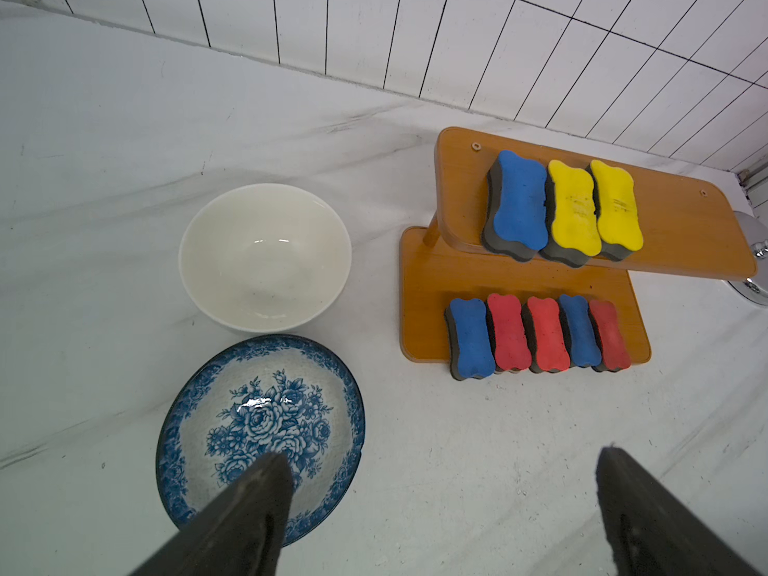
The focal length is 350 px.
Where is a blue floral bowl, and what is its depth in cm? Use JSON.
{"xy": [272, 397], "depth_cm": 26.5}
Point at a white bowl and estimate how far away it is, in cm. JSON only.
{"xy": [265, 245], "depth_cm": 31.8}
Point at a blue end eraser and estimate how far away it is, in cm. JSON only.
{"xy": [580, 340], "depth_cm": 35.1}
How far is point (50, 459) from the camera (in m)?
0.226
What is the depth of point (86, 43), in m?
0.356
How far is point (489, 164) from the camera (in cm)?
25.9
